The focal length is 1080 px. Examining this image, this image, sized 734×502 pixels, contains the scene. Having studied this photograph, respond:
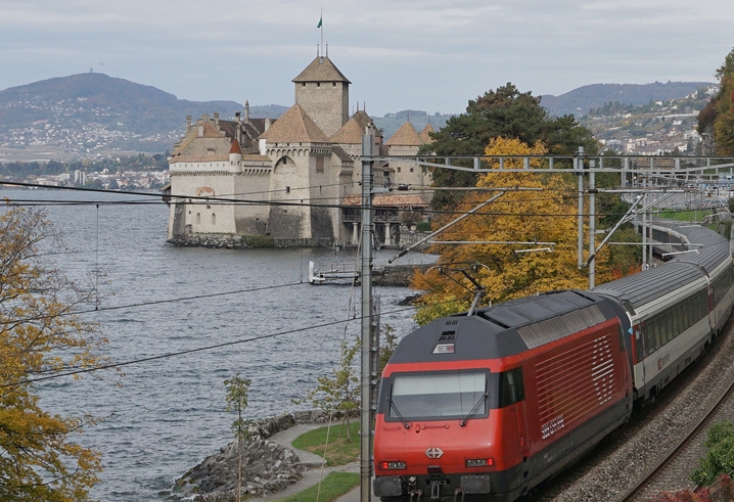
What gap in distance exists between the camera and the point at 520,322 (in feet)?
63.5

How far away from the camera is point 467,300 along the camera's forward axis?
40.0m

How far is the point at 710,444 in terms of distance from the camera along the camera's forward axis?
20.3 m

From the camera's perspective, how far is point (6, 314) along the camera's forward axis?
73.1 feet

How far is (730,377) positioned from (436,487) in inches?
733

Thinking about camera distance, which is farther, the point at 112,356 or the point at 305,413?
the point at 112,356

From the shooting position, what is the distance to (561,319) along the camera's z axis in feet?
69.6

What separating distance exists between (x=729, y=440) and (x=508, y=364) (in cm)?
502

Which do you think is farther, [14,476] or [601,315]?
[601,315]

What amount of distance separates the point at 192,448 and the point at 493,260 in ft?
45.2

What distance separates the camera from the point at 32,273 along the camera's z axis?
21207 millimetres

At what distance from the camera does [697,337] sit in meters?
35.1

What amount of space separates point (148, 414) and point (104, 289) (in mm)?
33460

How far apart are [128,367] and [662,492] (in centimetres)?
3951

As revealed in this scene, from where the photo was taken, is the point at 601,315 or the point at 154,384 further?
the point at 154,384

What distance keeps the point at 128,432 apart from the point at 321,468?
1351 cm

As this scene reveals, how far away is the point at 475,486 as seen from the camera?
16.8 metres

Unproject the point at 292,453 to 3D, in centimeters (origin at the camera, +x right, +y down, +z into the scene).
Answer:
(-237, 647, 3426)

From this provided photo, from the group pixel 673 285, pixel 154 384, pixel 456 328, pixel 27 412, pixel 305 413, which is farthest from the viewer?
pixel 154 384

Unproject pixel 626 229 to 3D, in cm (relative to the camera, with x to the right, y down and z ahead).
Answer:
(1455, -119, 6082)

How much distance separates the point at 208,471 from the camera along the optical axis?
117 ft

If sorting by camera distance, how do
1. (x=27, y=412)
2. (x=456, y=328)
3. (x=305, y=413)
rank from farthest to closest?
(x=305, y=413) > (x=27, y=412) > (x=456, y=328)

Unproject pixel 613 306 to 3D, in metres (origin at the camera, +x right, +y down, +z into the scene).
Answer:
(5.76, 1.29, 25.23)
